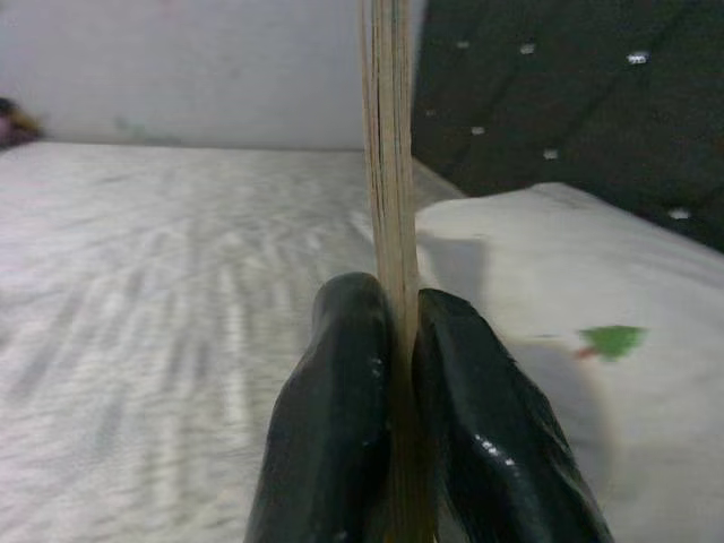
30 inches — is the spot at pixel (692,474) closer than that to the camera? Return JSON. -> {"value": true}
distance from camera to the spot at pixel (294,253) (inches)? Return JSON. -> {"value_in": 31.3}
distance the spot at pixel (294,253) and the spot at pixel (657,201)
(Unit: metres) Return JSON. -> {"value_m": 0.569}
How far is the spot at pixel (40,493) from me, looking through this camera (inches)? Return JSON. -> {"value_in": 14.5}
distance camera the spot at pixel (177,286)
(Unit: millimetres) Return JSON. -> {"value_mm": 663}
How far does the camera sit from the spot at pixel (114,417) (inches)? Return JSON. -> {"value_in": 17.4}
